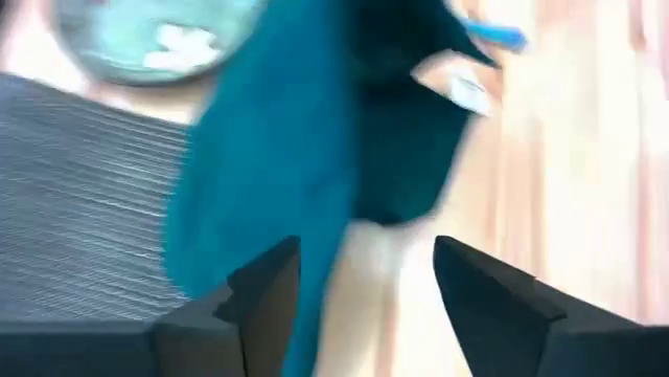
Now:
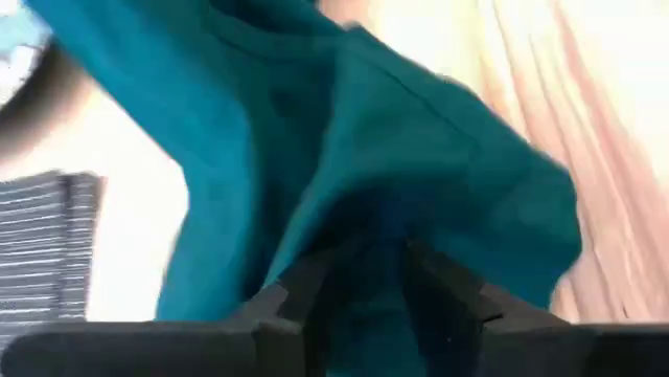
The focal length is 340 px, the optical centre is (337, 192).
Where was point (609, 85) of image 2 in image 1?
[554, 207]
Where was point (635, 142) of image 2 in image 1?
[553, 240]
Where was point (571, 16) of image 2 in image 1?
[550, 163]
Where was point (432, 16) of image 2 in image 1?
[483, 129]
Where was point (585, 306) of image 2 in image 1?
hidden
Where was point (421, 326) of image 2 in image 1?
on the gripper
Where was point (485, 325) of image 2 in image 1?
on the gripper
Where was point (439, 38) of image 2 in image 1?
[483, 144]
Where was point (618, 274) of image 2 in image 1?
hidden
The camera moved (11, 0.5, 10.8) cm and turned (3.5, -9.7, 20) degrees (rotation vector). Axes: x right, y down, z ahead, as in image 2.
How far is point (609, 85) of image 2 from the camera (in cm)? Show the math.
Same point in image 1: (554, 207)
Lens distortion: small
With the camera's turn undone = (554, 207) rotated by (-3.5, 9.7, -20) degrees = (638, 135)
Parallax in y = 135 − 85 = 50 px
Pixels from centre = 135 − 192 = -57 px
Depth = (focal length × move down − pixels from centre × move ahead) ÷ parallax = (340 × 0.5 − (-57) × 10.8) ÷ 50 = (170 − (-615.6)) ÷ 50 = 785.6 ÷ 50 = 15.7 cm
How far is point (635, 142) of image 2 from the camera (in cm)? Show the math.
Same point in image 1: (553, 240)
Lens distortion: small
With the camera's turn undone = (553, 240) rotated by (-3.5, 9.7, -20) degrees = (653, 170)
Parallax in y = 170 − 142 = 28 px
Pixels from centre = 170 − 192 = -22 px
Depth = (focal length × move down − pixels from centre × move ahead) ÷ parallax = (340 × 0.5 − (-22) × 10.8) ÷ 28 = (170 − (-237.6)) ÷ 28 = 407.6 ÷ 28 = 14.6 cm
